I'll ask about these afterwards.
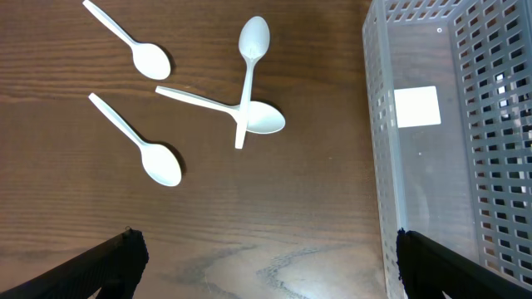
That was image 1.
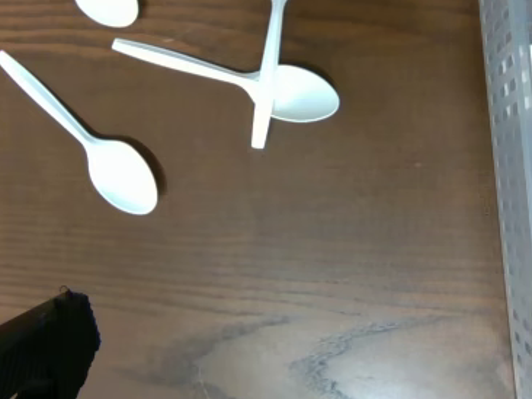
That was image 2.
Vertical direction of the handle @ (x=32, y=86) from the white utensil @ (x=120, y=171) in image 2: up
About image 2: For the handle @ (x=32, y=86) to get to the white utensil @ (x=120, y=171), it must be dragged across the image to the right.
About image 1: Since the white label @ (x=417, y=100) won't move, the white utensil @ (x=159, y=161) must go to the right in the image to meet it.
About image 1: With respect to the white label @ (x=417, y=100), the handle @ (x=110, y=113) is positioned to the left in the frame.
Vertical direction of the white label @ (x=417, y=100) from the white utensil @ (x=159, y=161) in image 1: up
